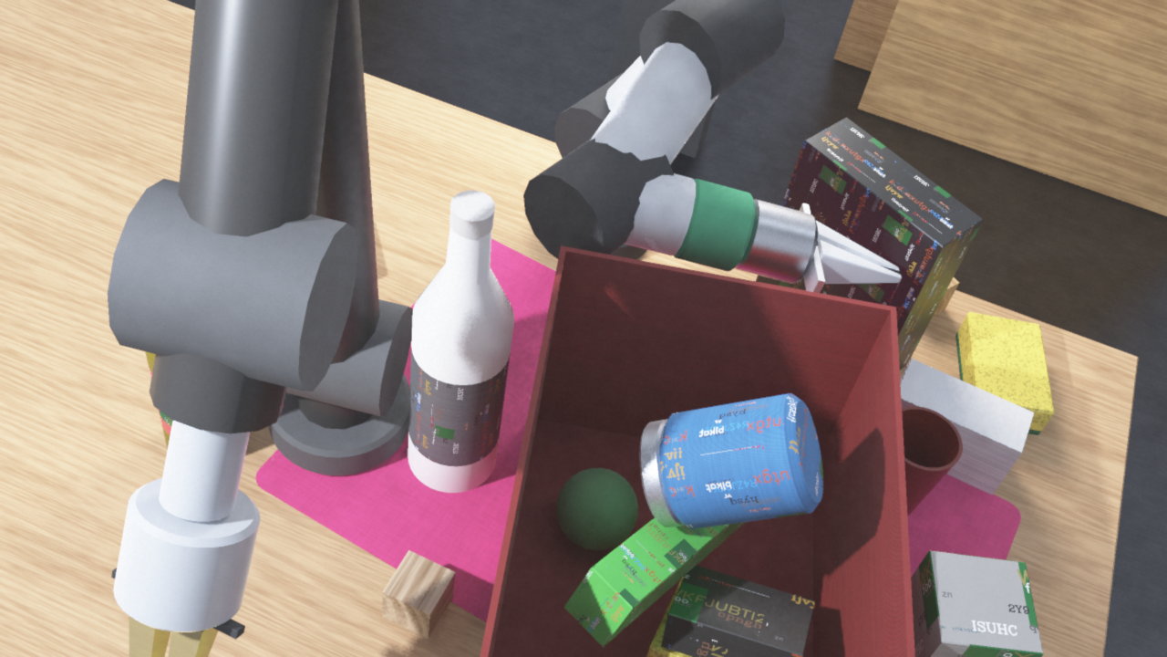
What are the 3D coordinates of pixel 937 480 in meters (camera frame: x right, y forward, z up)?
(0.295, 1.023, -0.126)

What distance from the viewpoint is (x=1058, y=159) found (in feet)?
8.832

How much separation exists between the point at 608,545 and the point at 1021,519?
1.271ft

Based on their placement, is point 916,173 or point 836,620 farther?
point 916,173

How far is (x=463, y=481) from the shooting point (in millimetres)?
1028

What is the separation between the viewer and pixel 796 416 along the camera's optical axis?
0.805 metres

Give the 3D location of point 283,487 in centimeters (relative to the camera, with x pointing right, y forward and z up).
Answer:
(-24.9, 102.1, -13.2)

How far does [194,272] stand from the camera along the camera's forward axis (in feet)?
1.998

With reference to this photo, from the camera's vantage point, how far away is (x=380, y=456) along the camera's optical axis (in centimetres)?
103.5

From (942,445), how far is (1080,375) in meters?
0.259

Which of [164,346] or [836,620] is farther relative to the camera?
[836,620]

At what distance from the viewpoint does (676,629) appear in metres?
0.857

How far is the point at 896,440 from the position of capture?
0.856 meters

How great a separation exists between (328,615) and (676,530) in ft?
0.949

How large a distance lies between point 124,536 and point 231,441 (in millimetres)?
88

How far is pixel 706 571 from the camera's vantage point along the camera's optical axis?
911mm

